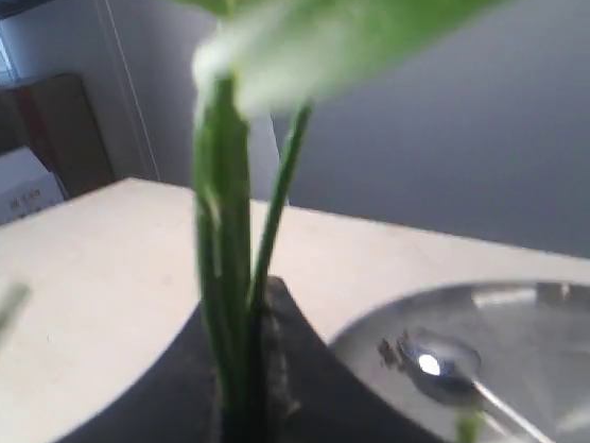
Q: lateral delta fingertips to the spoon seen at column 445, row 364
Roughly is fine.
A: 12 centimeters to the right.
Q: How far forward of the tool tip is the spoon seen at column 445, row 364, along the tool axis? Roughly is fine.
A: 15 centimeters.
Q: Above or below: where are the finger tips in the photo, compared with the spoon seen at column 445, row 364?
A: Above.
